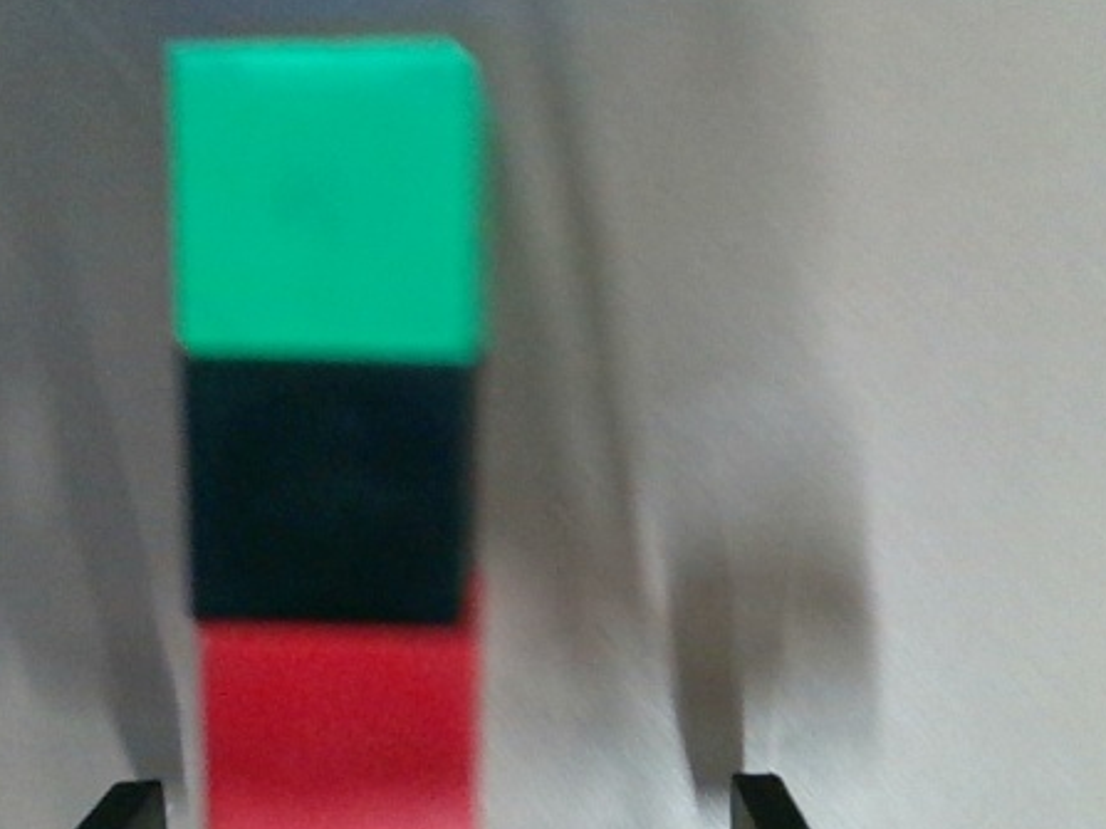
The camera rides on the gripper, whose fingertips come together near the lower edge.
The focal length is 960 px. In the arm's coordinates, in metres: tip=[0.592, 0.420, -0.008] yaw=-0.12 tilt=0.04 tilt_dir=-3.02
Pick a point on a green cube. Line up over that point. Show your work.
Green cube: at (325, 201)
Where the gripper would land: (450, 792)
Gap right in the image ≈ -0.009 m
Gap up in the image ≈ 0.094 m
Image right, in the arm's axes = (cos(yaw), sin(yaw)) = (cos(-0.12), sin(-0.12)) = (0.993, -0.120)
Image up, in the arm's axes = (-sin(yaw), cos(yaw)) = (0.120, 0.993)
Move = gap right × image right + gap up × image up = -0.009 × (0.993, -0.120) + 0.094 × (0.120, 0.993) = (0.002, 0.094) m
Goal = tip + move = (0.592, 0.420) + (0.002, 0.094) = (0.594, 0.514) m
Length of the move = √(0.002² + 0.094²) = 0.094 m
Lined up already (within 0.02 m)? 0.094 ≥ 0.02, so no
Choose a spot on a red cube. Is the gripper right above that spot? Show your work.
Red cube: at (340, 755)
Where the gripper would land: (450, 792)
Gap right in the image ≈ -0.011 m
Gap up in the image ≈ 0.023 m
Image right, in the arm's axes = (cos(yaw), sin(yaw)) = (cos(-0.12), sin(-0.12)) = (0.993, -0.120)
Image up, in the arm's axes = (-sin(yaw), cos(yaw)) = (0.120, 0.993)
Move = gap right × image right + gap up × image up = -0.011 × (0.993, -0.120) + 0.023 × (0.120, 0.993) = (-0.008, 0.024) m
Goal = tip + move = (0.592, 0.420) + (-0.008, 0.024) = (0.584, 0.444) m
Length of the move = √((-0.008)² + 0.024²) = 0.025 m
Lined up (within 0.02 m)? 0.025 ≥ 0.02, so no
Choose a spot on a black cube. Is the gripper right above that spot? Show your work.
Black cube: at (330, 488)
Where the gripper would land: (450, 792)
Gap right in the image ≈ -0.010 m
Gap up in the image ≈ 0.059 m
Image right, in the arm's axes = (cos(yaw), sin(yaw)) = (cos(-0.12), sin(-0.12)) = (0.993, -0.120)
Image up, in the arm's axes = (-sin(yaw), cos(yaw)) = (0.120, 0.993)
Move = gap right × image right + gap up × image up = -0.010 × (0.993, -0.120) + 0.059 × (0.120, 0.993) = (-0.003, 0.060) m
Goal = tip + move = (0.592, 0.420) + (-0.003, 0.060) = (0.589, 0.480) m
Length of the move = √((-0.003)² + 0.060²) = 0.060 m
Lined up (within 0.02 m)? 0.060 ≥ 0.02, so no
